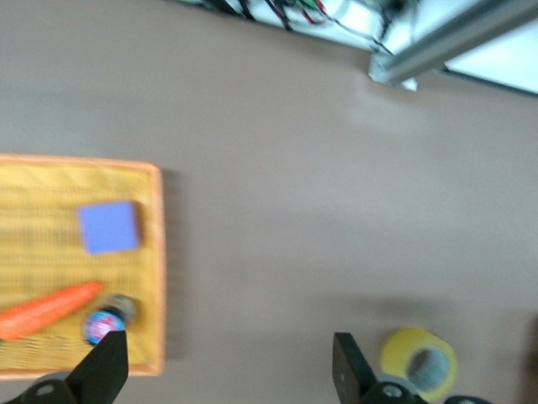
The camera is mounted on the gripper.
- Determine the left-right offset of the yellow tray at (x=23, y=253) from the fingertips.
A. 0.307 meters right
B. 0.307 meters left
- B
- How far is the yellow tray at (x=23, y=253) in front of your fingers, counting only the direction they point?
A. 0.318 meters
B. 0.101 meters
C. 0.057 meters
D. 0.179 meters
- A
